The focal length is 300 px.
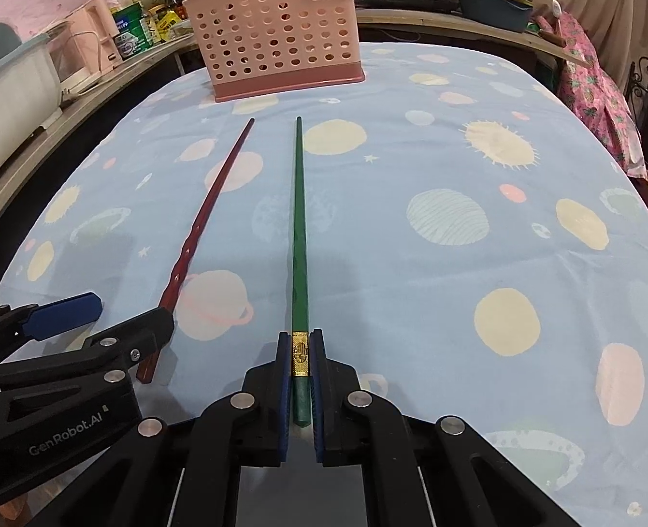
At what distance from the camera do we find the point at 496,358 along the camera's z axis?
112 millimetres

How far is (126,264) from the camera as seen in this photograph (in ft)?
0.57

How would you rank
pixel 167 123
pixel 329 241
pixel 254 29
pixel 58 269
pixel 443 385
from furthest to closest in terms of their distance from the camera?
pixel 167 123, pixel 254 29, pixel 58 269, pixel 329 241, pixel 443 385

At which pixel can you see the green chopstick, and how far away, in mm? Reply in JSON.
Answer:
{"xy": [299, 214], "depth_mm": 174}

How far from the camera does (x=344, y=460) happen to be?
0.203 feet

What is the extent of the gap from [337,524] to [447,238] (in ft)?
0.48

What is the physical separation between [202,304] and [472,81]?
0.38m

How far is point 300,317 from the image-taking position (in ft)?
0.44

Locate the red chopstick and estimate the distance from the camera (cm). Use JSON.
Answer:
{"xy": [203, 215], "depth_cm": 18.3}

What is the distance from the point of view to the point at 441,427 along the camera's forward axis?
6.3 cm

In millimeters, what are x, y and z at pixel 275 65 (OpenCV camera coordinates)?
(-50, -225, 282)

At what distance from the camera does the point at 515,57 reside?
1.842 ft

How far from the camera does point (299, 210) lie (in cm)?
17.6

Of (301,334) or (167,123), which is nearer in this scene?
(301,334)

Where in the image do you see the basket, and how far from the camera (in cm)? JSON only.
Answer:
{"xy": [276, 50], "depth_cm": 26.7}

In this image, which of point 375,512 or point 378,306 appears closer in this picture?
point 375,512

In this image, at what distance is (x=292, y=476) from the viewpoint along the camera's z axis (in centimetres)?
9.5

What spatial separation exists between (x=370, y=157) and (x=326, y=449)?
0.19m

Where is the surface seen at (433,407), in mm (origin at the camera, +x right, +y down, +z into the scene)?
(45, 57, 105)

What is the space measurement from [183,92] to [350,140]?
341 mm
